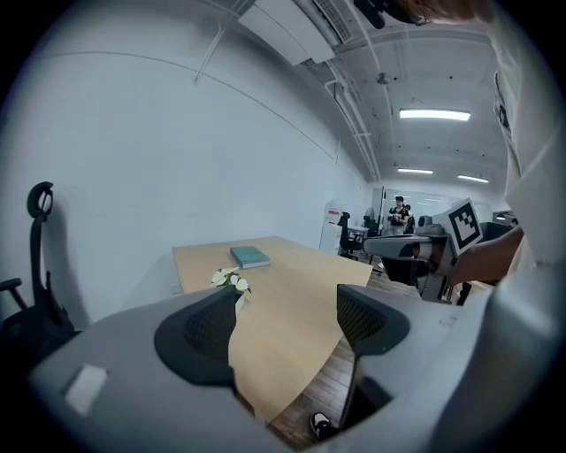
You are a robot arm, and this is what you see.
Prompt: How far away from the viewer does the plant sit (cm)? Use a full sentence.
Response: The camera is separated from the plant by 32 cm.

Prompt: Estimate the camera's range to pixel column 317, row 111. Use cm. Use a full sentence.
Response: Pixel column 317, row 111 lies at roughly 171 cm from the camera.

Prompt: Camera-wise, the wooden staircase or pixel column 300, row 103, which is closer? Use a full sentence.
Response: I can't tell, because I don't see any wooden staircase.

